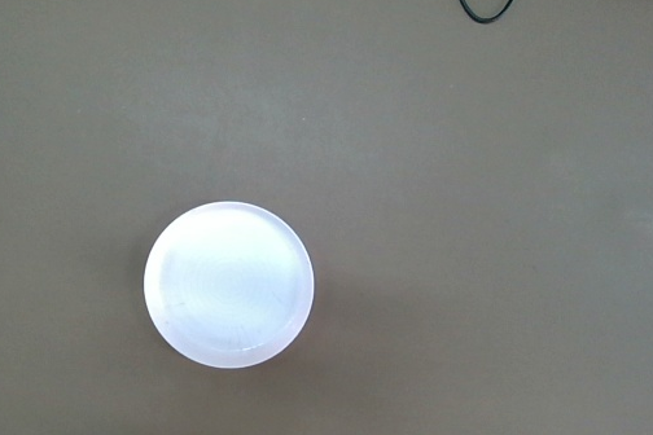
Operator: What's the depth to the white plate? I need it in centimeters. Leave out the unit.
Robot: 56.0
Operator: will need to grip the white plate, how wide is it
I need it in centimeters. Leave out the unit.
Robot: 18.4
